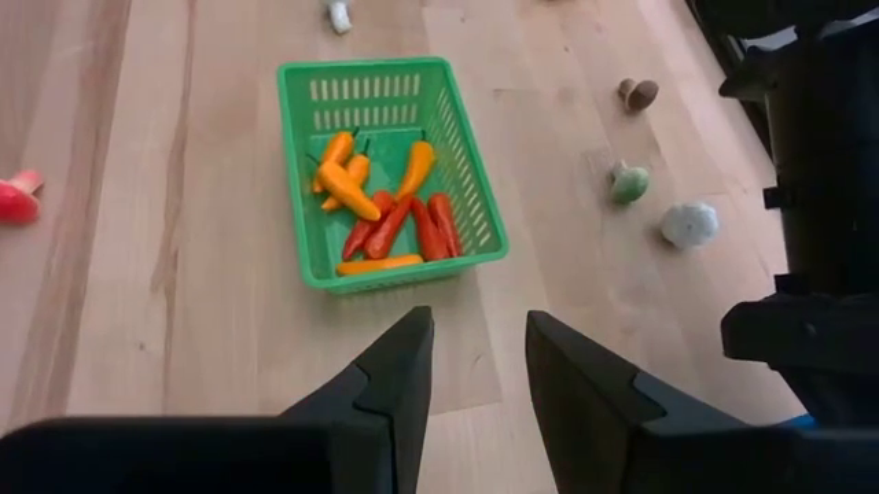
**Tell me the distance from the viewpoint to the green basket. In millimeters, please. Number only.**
315

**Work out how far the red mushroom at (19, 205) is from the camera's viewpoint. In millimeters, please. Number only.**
252

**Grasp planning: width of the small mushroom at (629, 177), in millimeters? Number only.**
26

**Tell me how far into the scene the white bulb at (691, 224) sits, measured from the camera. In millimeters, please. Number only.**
324

